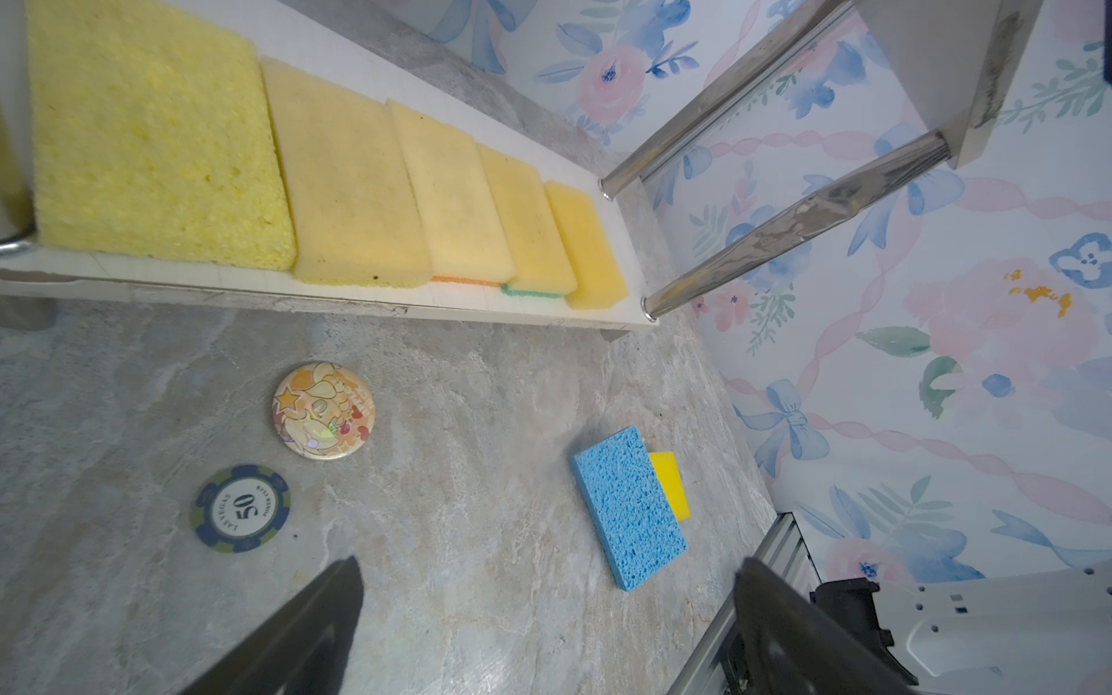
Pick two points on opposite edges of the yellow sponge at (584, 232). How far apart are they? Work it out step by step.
Actual size: about 11.4 cm
Opposite edges: (577, 190), (599, 308)
Size in pixels = sqrt((599 - 577)^2 + (308 - 190)^2) = 120 px
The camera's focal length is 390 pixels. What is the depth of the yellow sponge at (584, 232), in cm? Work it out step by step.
Depth = focal length * actual size / size in pixels = 390 * 11.4 / 120 = 37.0 cm
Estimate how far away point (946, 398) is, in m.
0.587
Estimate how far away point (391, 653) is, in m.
0.223
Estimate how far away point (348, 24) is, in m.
0.384
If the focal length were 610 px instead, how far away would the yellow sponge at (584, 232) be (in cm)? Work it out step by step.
Depth = focal length * actual size / size in pixels = 610 * 11.4 / 120 = 58.0 cm
